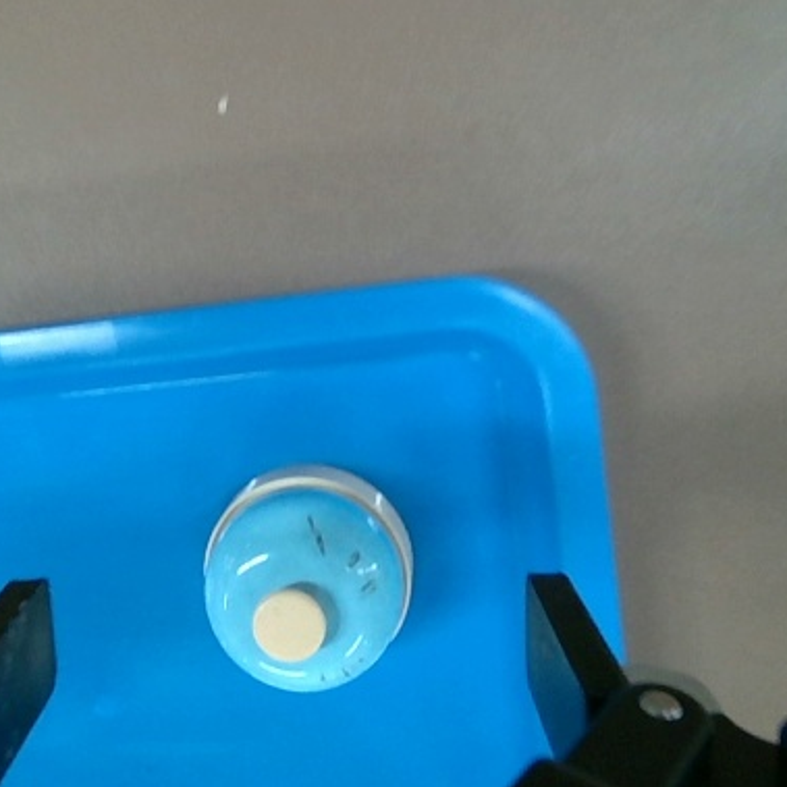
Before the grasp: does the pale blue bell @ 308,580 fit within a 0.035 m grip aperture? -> no
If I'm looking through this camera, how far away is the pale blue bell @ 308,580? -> about 8.6 in
